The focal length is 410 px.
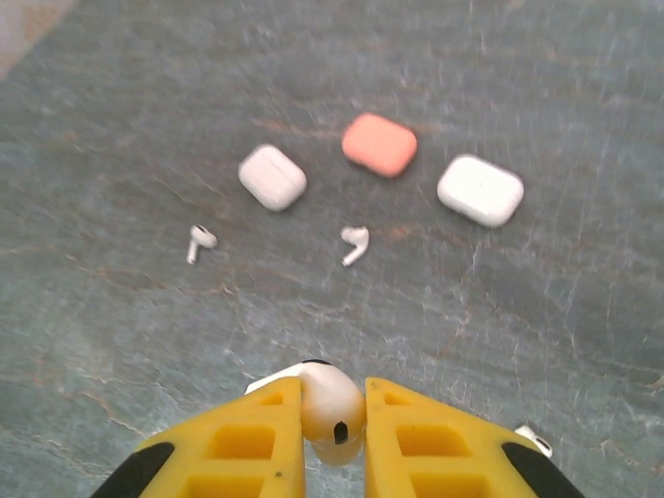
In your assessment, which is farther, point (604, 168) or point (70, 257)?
point (70, 257)

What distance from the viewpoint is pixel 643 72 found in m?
0.334

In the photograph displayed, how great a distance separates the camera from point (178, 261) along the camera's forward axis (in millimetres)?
357

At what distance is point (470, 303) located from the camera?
0.295m

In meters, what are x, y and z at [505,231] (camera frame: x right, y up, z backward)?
(0.129, 0.010, -0.308)

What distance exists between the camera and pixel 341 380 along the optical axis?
0.088 meters

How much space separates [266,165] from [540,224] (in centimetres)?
22.5

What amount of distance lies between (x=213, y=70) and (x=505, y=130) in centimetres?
30.6

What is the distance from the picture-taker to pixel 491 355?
279 mm

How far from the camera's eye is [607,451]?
9.71 inches

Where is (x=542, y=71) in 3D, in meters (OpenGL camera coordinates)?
(0.181, 0.154, -0.354)

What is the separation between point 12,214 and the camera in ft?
1.374

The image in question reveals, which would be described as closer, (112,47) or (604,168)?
(604,168)

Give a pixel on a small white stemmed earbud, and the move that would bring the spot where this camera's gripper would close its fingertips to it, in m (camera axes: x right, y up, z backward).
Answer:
[334, 420], offset (-0.001, 0.000, 0.011)

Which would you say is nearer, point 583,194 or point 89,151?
point 583,194

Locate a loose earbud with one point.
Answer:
(545,448)

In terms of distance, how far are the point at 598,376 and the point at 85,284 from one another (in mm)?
417

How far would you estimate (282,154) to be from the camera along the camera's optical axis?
1.162 ft

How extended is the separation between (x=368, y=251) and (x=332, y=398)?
245 mm

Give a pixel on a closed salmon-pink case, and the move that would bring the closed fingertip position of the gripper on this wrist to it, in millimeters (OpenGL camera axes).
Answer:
(381, 143), offset (37, 119, -242)
